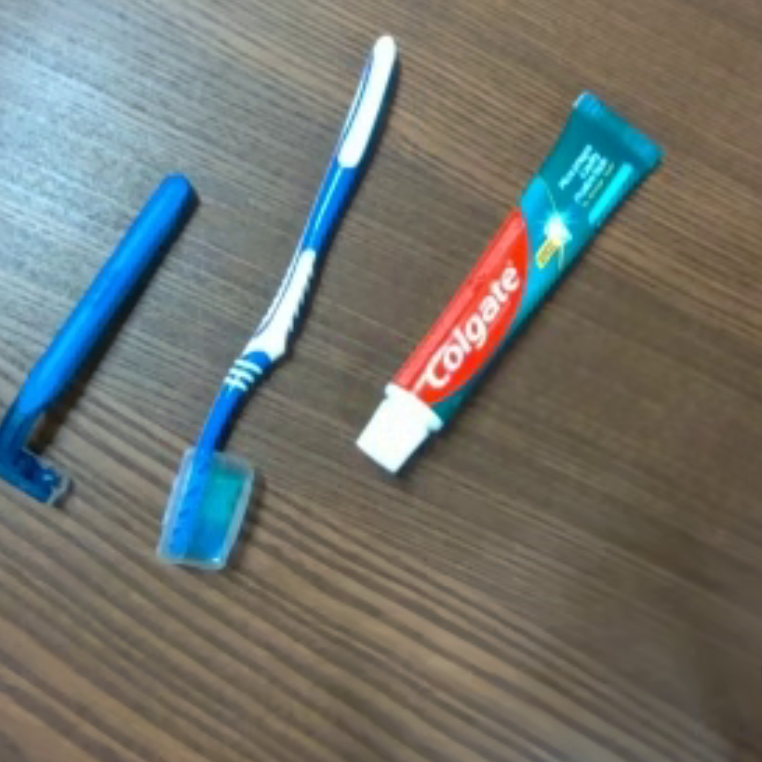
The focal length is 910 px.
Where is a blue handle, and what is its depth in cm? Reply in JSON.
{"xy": [154, 227], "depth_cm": 29.5}
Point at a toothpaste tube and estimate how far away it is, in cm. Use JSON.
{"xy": [601, 160], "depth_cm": 30.6}
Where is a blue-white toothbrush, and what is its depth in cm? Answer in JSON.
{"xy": [210, 495], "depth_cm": 28.4}
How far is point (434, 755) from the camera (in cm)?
29.0
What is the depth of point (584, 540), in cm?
30.0
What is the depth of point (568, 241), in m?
0.298
